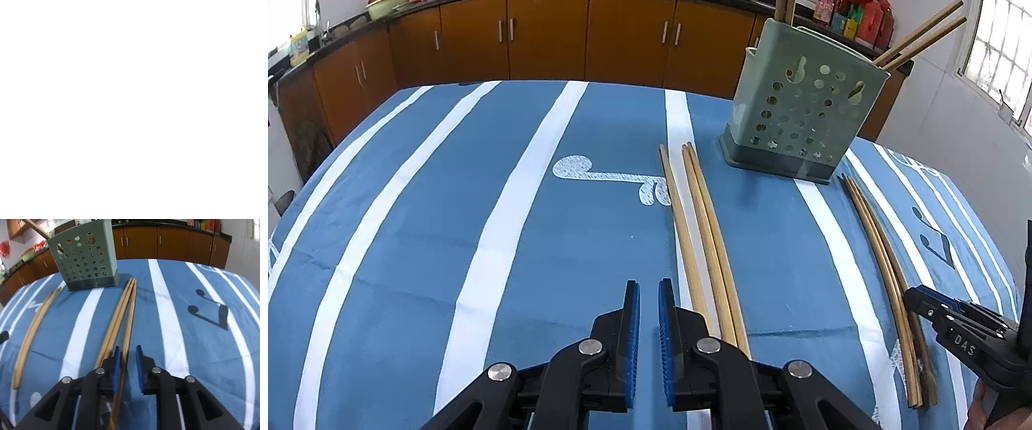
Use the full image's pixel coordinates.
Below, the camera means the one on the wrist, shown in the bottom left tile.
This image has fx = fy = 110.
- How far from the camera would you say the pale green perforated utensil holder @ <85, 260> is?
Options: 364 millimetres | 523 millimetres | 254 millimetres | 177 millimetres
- 177 millimetres
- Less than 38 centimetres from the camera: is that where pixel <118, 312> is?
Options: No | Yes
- Yes
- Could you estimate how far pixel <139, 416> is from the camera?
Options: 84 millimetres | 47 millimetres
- 84 millimetres
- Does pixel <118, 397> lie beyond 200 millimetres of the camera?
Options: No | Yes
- No
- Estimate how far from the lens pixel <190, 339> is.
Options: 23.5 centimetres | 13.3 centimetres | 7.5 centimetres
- 13.3 centimetres
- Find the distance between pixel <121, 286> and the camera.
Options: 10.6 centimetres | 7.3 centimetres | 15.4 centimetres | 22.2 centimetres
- 22.2 centimetres
